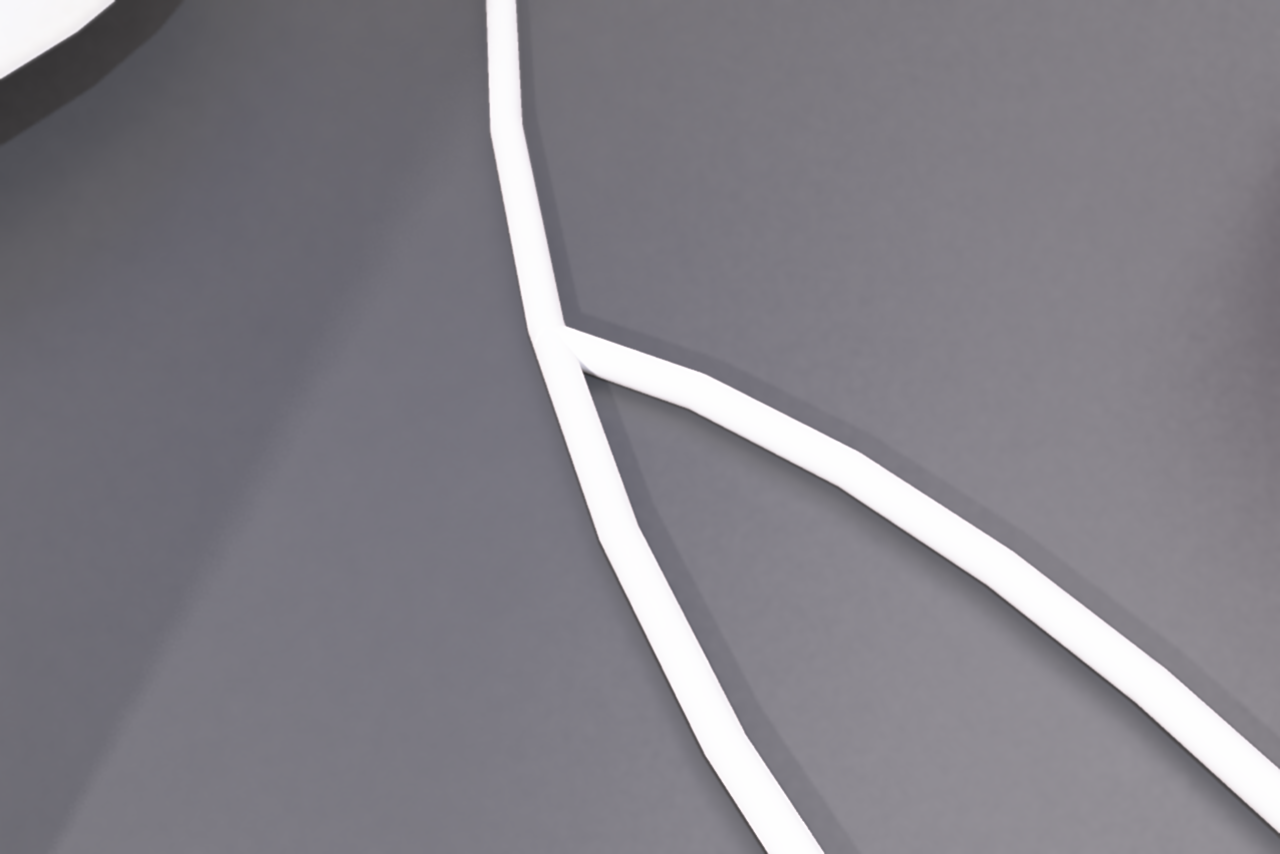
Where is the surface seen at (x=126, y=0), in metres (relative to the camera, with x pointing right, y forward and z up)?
(-0.093, 0.387, 0.077)

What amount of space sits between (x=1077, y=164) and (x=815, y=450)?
84 millimetres

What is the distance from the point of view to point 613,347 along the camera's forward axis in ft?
0.98

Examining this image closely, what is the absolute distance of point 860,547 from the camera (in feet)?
0.91

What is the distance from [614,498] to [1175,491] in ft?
0.24

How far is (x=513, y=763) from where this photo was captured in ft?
0.83

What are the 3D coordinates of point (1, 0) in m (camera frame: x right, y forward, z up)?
(-0.111, 0.372, 0.074)

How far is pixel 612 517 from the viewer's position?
27.5 cm

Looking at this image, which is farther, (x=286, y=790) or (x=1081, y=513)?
(x=1081, y=513)

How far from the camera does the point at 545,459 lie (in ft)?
0.95

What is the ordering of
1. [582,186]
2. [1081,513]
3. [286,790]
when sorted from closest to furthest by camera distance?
[286,790]
[1081,513]
[582,186]

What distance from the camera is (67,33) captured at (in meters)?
0.34

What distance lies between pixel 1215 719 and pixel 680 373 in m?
0.09

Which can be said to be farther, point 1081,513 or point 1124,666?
point 1081,513

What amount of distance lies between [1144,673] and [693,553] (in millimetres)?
59

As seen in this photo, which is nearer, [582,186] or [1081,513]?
[1081,513]

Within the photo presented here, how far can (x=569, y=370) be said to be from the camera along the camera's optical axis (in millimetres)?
297

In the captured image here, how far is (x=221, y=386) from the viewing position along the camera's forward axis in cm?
30.5

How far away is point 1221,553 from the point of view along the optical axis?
27.3 cm

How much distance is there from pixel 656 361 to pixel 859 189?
5.6 cm

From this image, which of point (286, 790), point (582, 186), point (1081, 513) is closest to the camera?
point (286, 790)

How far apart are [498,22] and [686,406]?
0.333 feet

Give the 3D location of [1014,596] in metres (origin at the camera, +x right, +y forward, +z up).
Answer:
(0.046, 0.264, -0.021)
